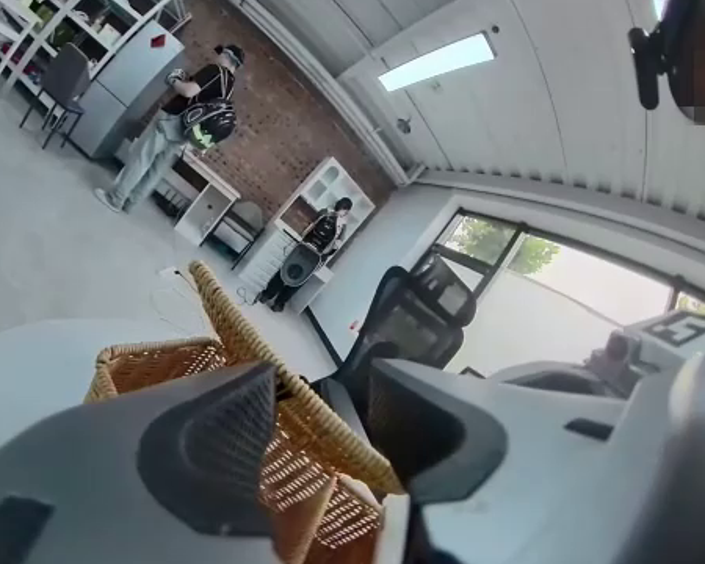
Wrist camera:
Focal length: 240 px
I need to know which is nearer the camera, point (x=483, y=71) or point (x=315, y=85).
Point (x=483, y=71).
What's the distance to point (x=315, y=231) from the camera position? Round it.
2.7 m.
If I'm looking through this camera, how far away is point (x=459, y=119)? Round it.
2.1 m.
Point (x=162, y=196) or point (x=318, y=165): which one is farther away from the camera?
Point (x=318, y=165).
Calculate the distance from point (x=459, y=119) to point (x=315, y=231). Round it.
2.0 m.
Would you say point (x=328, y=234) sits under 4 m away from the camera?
Yes.
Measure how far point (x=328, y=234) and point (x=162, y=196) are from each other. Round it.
2.1 m.
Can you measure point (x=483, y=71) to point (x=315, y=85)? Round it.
2.1 m.
